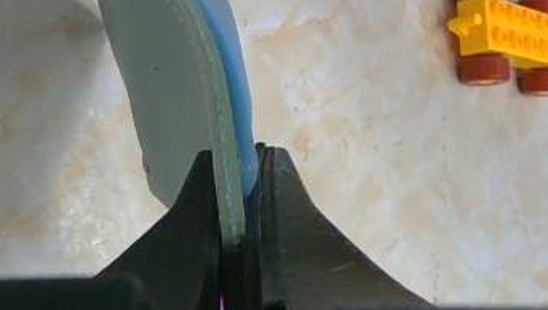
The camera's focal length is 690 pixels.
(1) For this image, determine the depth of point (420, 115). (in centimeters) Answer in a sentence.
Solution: The photo places point (420, 115) at a depth of 38.2 cm.
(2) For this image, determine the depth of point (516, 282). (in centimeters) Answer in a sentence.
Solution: The photo places point (516, 282) at a depth of 42.5 cm.
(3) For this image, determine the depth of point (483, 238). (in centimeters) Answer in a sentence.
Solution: The photo places point (483, 238) at a depth of 40.7 cm.
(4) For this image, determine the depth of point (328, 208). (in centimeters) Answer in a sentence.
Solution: The photo places point (328, 208) at a depth of 33.2 cm.
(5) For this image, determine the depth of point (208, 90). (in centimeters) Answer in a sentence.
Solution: The photo places point (208, 90) at a depth of 12.0 cm.
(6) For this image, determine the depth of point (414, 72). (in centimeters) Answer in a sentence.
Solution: The photo places point (414, 72) at a depth of 38.1 cm.
